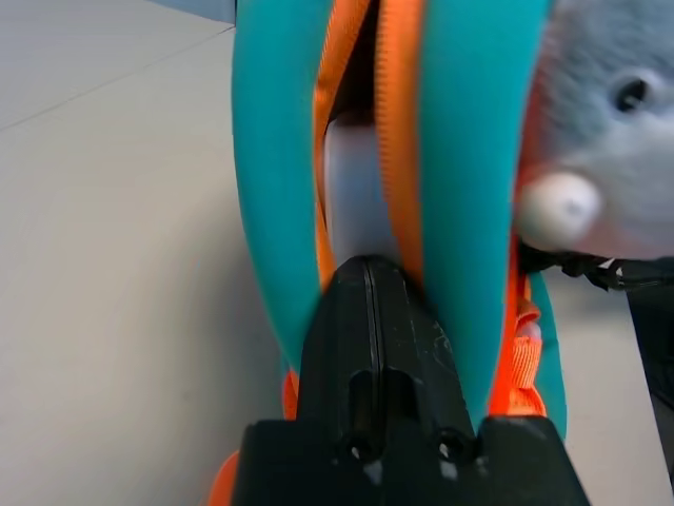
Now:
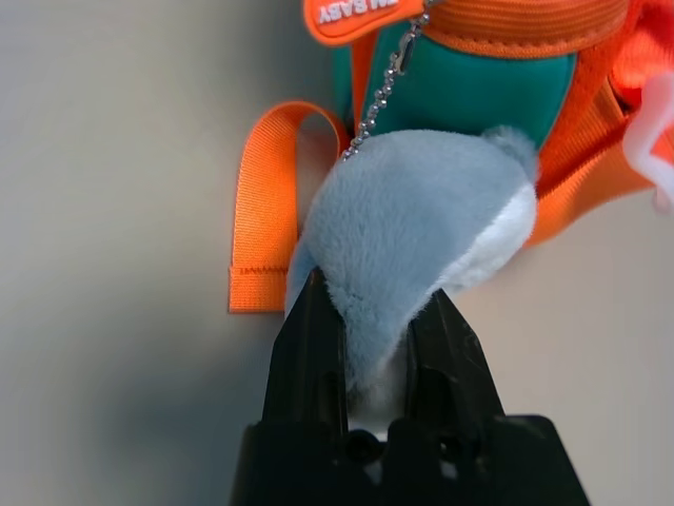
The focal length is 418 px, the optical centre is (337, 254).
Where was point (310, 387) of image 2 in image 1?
on the gripper
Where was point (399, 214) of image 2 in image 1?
out of view
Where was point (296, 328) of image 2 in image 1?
on the gripper
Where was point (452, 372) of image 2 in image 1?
on the gripper
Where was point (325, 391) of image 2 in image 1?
on the gripper
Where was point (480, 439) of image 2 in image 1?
on the gripper
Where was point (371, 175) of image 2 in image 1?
out of view
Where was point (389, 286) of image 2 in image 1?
out of view
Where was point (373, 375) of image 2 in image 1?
out of view
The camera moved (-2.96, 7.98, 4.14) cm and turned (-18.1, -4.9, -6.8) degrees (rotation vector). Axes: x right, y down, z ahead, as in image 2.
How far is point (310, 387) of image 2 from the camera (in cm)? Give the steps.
Same point in image 1: it moves with the camera, so can't triangulate
Estimated depth ~ 7.6 cm
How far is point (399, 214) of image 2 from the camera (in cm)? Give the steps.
Same point in image 1: out of view, so can't triangulate
Estimated depth ~ 9.8 cm
